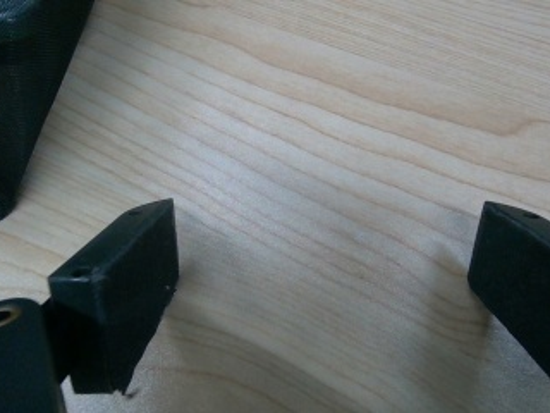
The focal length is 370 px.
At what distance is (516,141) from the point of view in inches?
4.81

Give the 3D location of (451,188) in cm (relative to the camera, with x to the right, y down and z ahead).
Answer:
(5.5, -0.6, 11.5)

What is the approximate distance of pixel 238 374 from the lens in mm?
94

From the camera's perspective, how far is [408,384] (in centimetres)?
9.1

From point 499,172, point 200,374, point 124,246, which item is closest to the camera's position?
point 124,246

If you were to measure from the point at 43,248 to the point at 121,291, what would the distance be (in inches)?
2.33

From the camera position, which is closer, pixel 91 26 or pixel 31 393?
pixel 31 393

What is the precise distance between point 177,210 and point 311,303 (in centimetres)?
4.8

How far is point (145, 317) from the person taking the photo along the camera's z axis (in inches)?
2.96

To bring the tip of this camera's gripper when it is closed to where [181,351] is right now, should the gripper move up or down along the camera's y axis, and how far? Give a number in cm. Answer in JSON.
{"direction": "down", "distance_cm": 3.1}

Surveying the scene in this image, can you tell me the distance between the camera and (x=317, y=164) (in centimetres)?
12.0

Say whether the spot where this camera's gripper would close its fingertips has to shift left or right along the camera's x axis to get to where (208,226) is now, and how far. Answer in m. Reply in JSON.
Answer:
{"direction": "left", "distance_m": 0.032}

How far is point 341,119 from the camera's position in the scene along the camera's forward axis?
128mm

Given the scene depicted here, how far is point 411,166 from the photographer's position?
0.119 meters

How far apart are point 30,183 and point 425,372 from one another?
12.8 cm

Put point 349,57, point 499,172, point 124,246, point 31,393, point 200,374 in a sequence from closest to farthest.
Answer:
point 31,393 < point 124,246 < point 200,374 < point 499,172 < point 349,57

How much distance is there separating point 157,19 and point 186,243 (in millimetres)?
102

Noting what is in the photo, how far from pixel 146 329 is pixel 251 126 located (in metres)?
0.075

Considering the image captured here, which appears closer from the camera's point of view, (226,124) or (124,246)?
(124,246)

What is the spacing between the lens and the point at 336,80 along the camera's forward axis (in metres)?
0.136

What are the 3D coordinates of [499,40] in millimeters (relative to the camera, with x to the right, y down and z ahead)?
(88, -65, 143)

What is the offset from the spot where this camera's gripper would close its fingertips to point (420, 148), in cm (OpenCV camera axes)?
(3.6, -2.5, 1.0)

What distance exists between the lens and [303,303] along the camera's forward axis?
0.101 meters

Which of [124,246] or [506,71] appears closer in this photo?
[124,246]

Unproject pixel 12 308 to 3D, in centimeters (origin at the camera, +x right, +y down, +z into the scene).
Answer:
(-4.1, 1.6, 6.0)

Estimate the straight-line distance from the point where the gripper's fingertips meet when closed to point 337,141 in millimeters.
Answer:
31

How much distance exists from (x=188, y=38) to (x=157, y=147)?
0.053 metres
